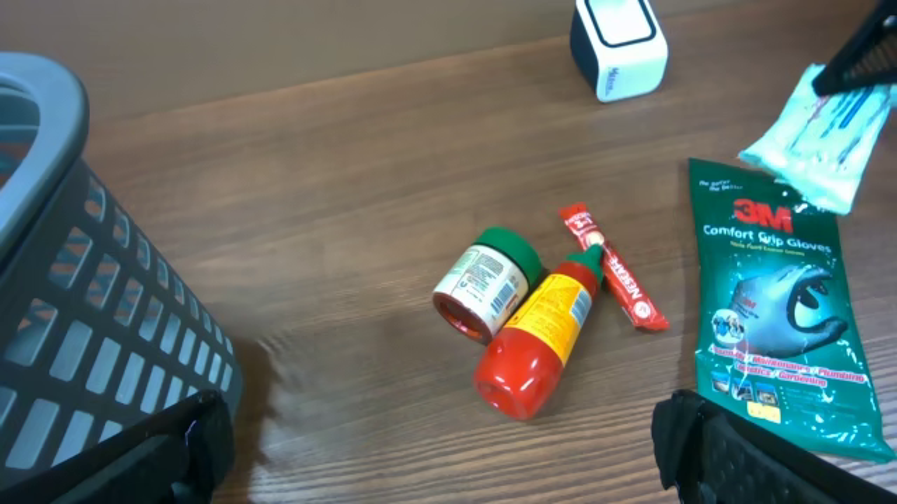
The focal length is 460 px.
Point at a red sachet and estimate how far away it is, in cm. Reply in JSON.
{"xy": [646, 317], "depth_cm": 40.3}
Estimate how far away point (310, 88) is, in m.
0.622
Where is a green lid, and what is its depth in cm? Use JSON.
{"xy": [499, 238], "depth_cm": 39.5}
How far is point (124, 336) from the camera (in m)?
0.241
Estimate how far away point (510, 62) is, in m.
0.625
